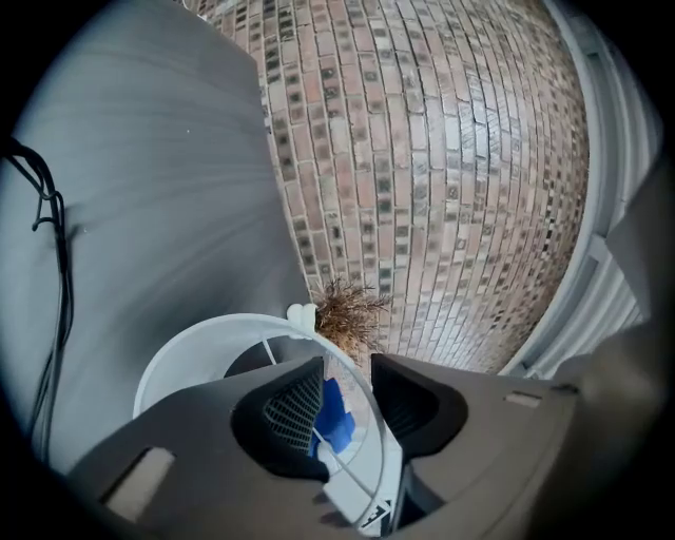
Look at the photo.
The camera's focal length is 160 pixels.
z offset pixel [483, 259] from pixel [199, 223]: 38.9 cm
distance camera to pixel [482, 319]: 72.7 cm
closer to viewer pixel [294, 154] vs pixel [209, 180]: Pixel [209, 180]
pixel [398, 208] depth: 51.1 cm
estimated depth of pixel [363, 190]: 49.4 cm
